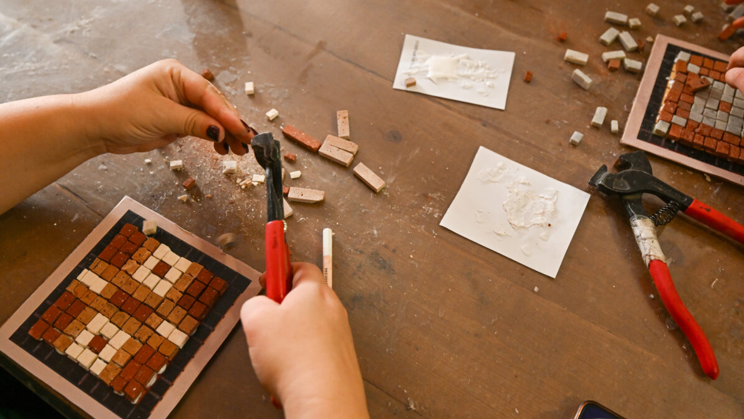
Q: How far is the square mosaic artwork seen at column 129, row 319 from where the picture was taken?
A: roughly 48.5 cm
Q: How far is the surface at column 310, row 316 from where the picture was taken?
A: roughly 44.0 cm
Q: How far is the white pencil seen at column 328, row 256 from where the picture was taken?
A: roughly 52.0 cm
Q: How far is the surface at column 385, row 395 from where the picture was taken?
A: roughly 47.2 cm
Q: How far is the surface at column 420, row 162 from where the picture was taken?
A: roughly 57.8 cm
Q: How far is the surface at column 328, row 124 from where the picture was taken?
A: roughly 59.3 cm
Q: Estimate how far the square mosaic artwork seen at column 129, row 319 lies from the white pencil seen at column 328, row 256 in the physical scene.
A: roughly 15.7 cm
